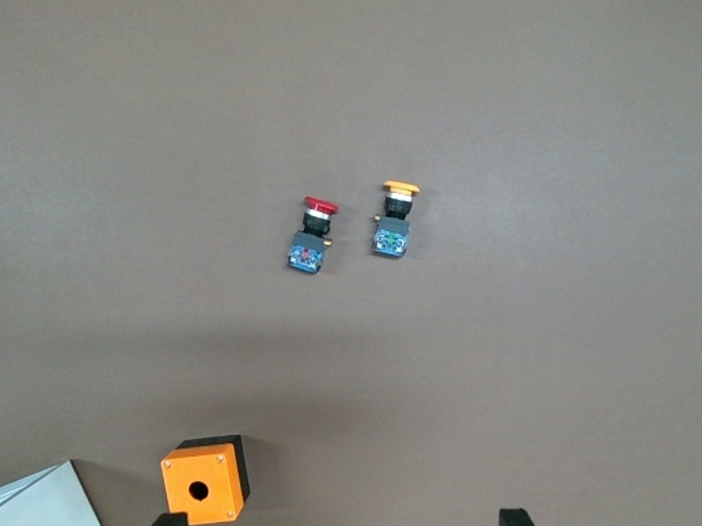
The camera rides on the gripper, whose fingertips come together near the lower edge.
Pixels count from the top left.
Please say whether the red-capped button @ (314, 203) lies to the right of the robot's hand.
No
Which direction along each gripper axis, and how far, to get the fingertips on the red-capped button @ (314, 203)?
Left by 5.4 cm, up by 14.6 cm, forward by 41.5 cm
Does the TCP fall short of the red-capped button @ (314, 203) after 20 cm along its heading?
Yes
